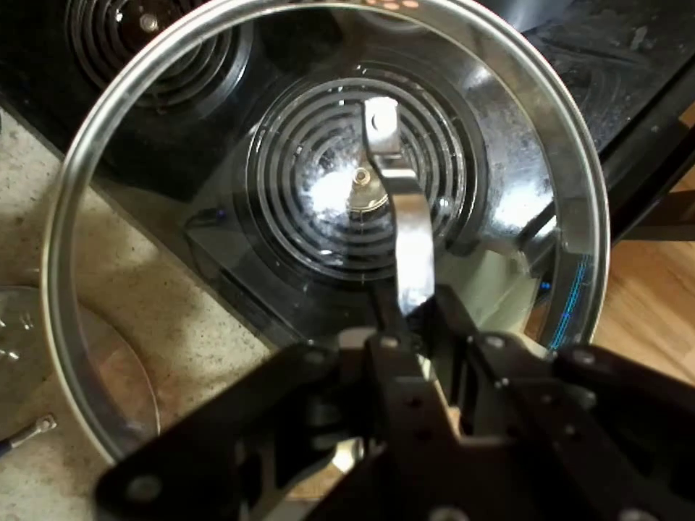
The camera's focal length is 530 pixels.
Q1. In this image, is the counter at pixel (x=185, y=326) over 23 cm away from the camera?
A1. yep

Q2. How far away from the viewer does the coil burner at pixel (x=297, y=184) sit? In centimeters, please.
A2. 49.3 cm

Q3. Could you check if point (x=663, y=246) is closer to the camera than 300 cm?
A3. yep

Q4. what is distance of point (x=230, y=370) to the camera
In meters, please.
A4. 0.554 m

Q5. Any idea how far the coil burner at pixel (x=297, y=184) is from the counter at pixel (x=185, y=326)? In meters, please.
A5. 0.197 m

